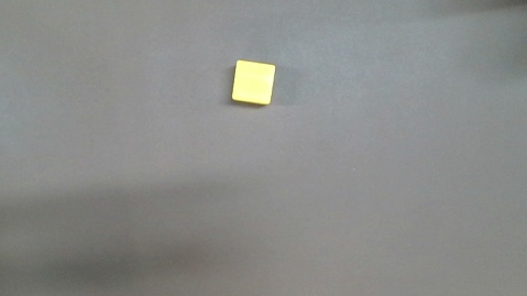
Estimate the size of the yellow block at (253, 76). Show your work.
Real span ≈ 5.1 cm
Edge pixels: (250, 103), (256, 62)
Span in the image = √((256 - 250)² + (103 - 62)²) = 41 px
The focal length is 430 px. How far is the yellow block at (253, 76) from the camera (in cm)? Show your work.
Distance = focal length × real span / span in the image = 430 × 5.1 / 41 = 53.5 cm
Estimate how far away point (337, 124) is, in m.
0.594
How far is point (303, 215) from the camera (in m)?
0.620
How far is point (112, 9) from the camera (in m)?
0.564
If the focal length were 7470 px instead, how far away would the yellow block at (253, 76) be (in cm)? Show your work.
Distance = focal length × real span / span in the image = 7470 × 5.1 / 41 = 929.2 cm
